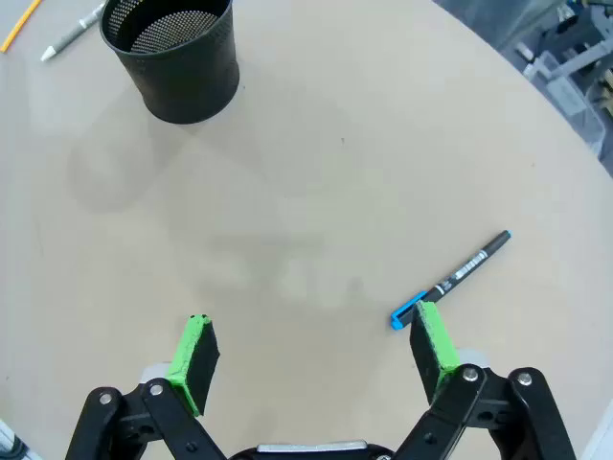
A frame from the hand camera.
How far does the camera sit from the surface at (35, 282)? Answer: About 215 millimeters from the camera.
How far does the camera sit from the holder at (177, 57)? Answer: About 161 millimeters from the camera.
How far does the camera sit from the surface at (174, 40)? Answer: About 222 millimeters from the camera.
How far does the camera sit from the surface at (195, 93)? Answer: About 208 millimeters from the camera.
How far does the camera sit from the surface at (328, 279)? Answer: About 249 millimeters from the camera.
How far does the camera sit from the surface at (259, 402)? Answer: About 233 millimeters from the camera.
